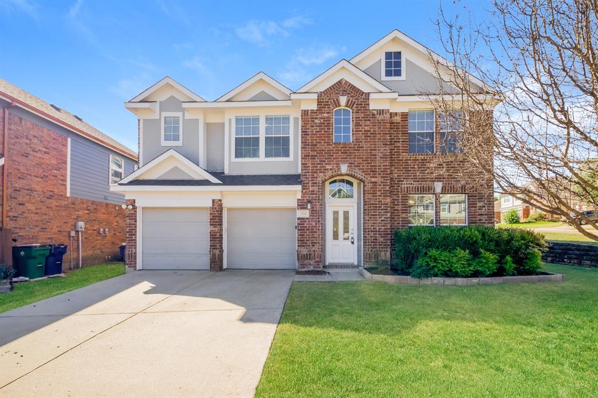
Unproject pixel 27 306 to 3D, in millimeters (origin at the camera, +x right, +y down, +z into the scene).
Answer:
(-5984, 2377, 6398)

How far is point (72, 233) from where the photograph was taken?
12.2m

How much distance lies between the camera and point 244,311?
5762 mm

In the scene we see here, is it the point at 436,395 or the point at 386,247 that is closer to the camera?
the point at 436,395

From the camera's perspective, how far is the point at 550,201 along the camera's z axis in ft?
10.9

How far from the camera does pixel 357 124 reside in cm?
998

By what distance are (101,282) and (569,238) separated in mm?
22345

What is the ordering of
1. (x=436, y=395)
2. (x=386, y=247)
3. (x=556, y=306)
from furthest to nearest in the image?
(x=386, y=247), (x=556, y=306), (x=436, y=395)

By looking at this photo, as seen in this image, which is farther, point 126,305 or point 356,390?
point 126,305

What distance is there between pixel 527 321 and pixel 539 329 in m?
0.34

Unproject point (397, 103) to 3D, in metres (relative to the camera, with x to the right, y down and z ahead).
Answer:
(3.47, -3.39, 10.24)

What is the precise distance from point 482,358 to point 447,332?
0.77 m

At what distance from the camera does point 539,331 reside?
458 centimetres

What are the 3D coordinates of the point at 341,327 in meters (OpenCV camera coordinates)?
(0.69, 2.11, 4.75)

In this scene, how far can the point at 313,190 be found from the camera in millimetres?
9906

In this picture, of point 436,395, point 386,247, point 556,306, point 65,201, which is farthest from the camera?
point 65,201

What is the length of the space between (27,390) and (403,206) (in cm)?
994

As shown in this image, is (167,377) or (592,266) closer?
(167,377)

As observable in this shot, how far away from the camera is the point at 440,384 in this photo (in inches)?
124

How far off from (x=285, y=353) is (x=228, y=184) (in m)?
7.18

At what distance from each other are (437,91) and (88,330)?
36.1 feet

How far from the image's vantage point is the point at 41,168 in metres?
11.0

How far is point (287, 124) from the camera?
1090 centimetres
